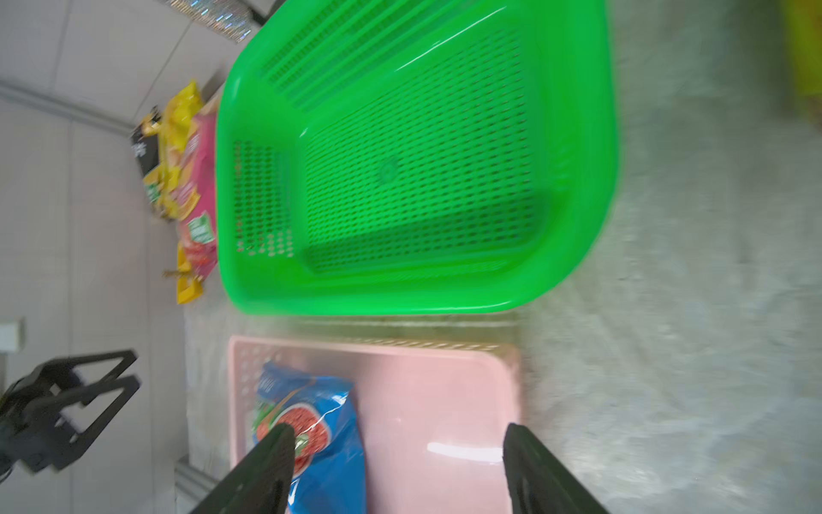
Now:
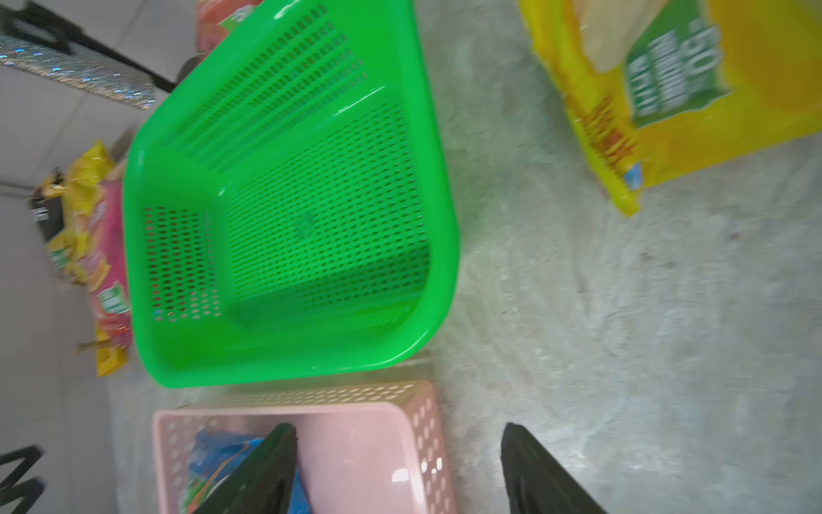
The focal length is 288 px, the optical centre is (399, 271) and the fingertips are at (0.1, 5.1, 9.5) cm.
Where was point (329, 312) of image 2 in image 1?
[405, 262]
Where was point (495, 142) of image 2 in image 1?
[643, 72]
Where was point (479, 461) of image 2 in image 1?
[564, 439]
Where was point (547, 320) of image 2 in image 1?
[683, 293]
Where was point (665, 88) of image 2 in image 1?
out of view
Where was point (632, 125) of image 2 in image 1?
out of view
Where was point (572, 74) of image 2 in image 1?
out of view
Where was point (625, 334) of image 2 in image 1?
[801, 320]
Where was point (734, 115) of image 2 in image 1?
out of view
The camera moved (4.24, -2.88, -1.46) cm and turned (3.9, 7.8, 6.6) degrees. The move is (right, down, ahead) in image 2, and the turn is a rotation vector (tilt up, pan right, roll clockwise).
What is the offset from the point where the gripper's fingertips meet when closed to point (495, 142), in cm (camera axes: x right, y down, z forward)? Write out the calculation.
In image 1: (643, 72)
Lens distortion: small
Without the rotation = (643, 72) rotated by (-3.9, -7.8, -6.6) degrees = (555, 95)
Shift in x = 555 − 495 = 60 px
Pixels from centre = 555 − 399 = 156 px
Depth = (focal length × move right − pixels from centre × move ahead) ÷ shift = (288 × 4.24 − 156 × (-1.46)) ÷ 60 = (1221.12 − (-227.76)) ÷ 60 = 1448.88 ÷ 60 = 24.1 cm
Right of the camera ≈ 8.1 cm
Down from the camera ≈ -10.1 cm
From the fingertips = (right, down, depth) − fingertips = (8.1, -10.1, 24.1) − (0.1, 5.1, 9.5) = (8.0, -15.2, 14.6) cm
Between the fingers? no
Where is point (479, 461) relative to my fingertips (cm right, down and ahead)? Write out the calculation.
In image 1: (564, 439)
Lens distortion: small
Without the rotation = (564, 439) rotated by (-3.9, -7.8, -6.6) degrees = (539, 436)
Shift in x = 539 − 479 = 60 px
Pixels from centre = 539 − 399 = 140 px
Depth = (focal length × move right − pixels from centre × move ahead) ÷ shift = (288 × 4.24 − 140 × (-1.46)) ÷ 60 = (1221.12 − (-204.4)) ÷ 60 = 1425.52 ÷ 60 = 23.8 cm
Right of the camera ≈ 6.7 cm
Down from the camera ≈ 14.6 cm
From the fingertips = (right, down, depth) − fingertips = (6.7, 14.6, 23.8) − (0.1, 5.1, 9.5) = (6.6, 9.5, 14.3) cm
Between the fingers? no
